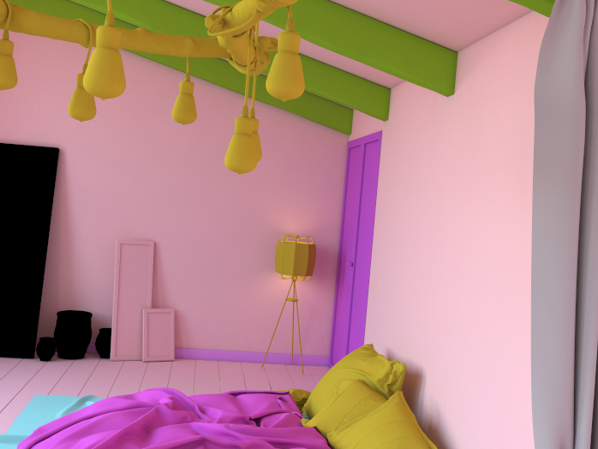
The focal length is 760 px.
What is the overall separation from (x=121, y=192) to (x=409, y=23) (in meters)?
4.57

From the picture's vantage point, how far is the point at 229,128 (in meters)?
8.48

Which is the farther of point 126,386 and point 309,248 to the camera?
point 309,248

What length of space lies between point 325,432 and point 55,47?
540cm

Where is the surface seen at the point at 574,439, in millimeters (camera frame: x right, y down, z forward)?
(1016, 791, 2804)

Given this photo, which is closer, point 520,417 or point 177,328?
point 520,417

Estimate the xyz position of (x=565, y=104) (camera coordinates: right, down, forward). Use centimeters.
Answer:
(97, -43, 273)

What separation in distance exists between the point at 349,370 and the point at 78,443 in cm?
190

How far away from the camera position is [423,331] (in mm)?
5250

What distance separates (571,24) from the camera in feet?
8.89

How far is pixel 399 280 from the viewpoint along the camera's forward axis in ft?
19.6

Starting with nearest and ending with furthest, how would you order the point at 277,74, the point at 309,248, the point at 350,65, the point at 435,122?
1. the point at 277,74
2. the point at 435,122
3. the point at 350,65
4. the point at 309,248

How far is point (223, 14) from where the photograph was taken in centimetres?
224

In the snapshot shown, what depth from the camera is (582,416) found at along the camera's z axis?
9.06ft

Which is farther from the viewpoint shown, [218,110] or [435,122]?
[218,110]

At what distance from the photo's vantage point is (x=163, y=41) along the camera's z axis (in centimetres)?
294

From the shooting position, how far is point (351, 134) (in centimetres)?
848

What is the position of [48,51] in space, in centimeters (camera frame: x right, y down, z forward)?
(-270, -186, 820)

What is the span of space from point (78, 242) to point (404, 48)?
4.79m

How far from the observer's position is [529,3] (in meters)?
3.03

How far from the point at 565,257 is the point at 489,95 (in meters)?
1.81

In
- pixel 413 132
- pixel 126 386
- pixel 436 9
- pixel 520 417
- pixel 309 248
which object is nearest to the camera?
pixel 520 417

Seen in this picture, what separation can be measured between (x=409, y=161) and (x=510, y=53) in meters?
1.96
